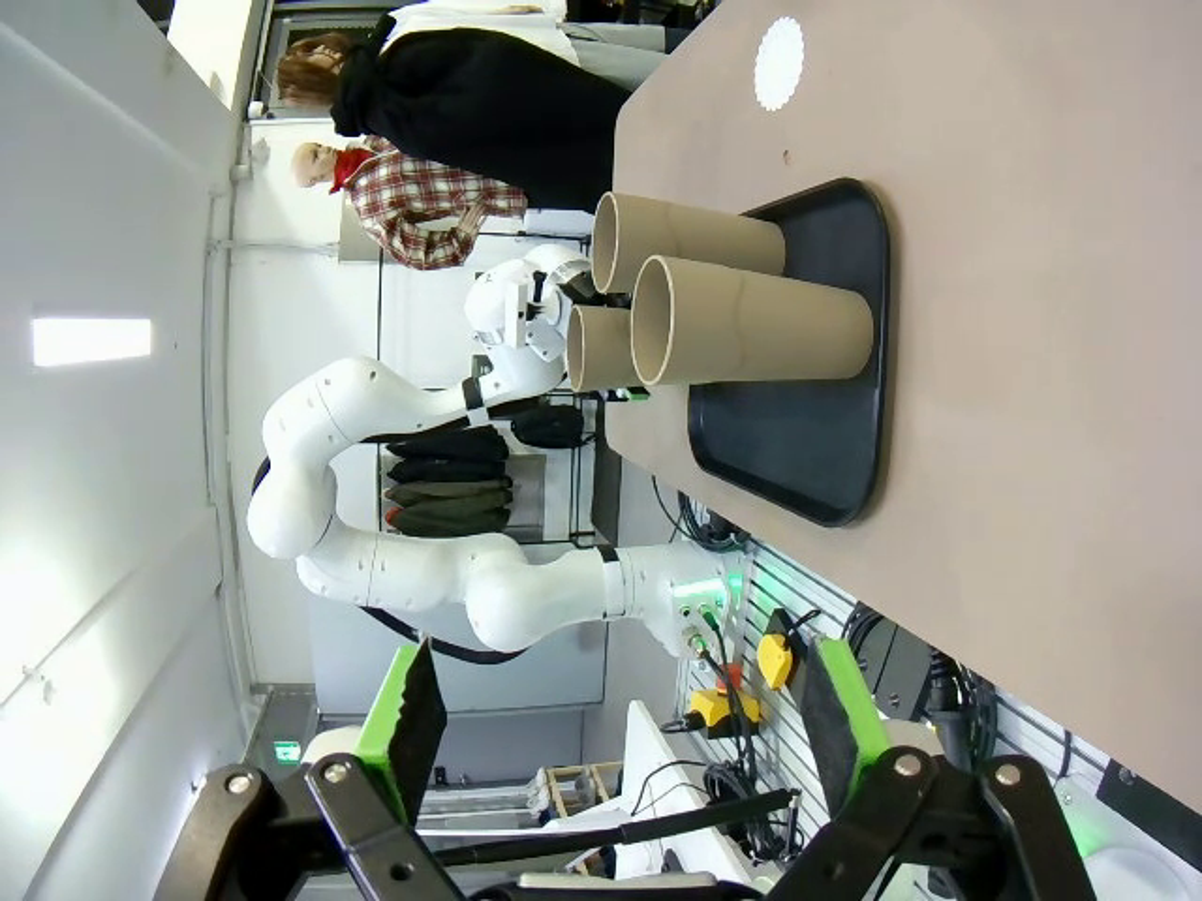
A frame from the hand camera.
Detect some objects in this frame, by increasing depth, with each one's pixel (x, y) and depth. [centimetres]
beige cylindrical cup: [692, 321]; 40.3 cm
beige cylindrical cup: [628, 229]; 51.3 cm
black tray: [812, 449]; 53.9 cm
white round disc: [780, 57]; 54.4 cm
beige cylindrical cup: [598, 338]; 63.5 cm
dark hanging jacket: [509, 109]; 167.5 cm
dark hanging jacket: [406, 494]; 391.2 cm
dark hanging jacket: [406, 472]; 392.4 cm

